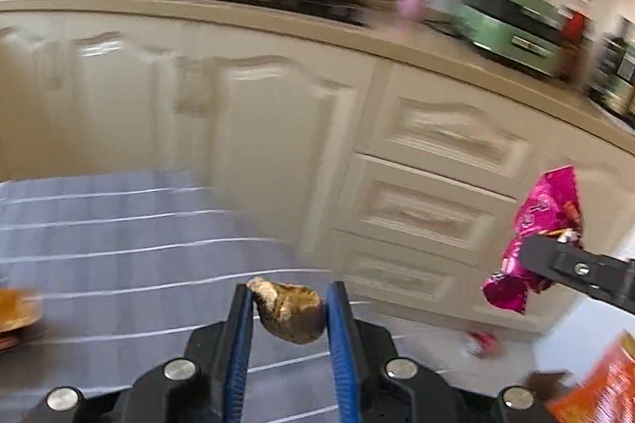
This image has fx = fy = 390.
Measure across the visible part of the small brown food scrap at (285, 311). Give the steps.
True size ≈ 1.8 cm
Opposite edges: (280, 338), (291, 284)
Apparent size = √((291 - 280)² + (338 - 284)²) = 55 px
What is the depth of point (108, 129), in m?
0.96
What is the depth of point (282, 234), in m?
1.03
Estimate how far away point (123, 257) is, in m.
0.28
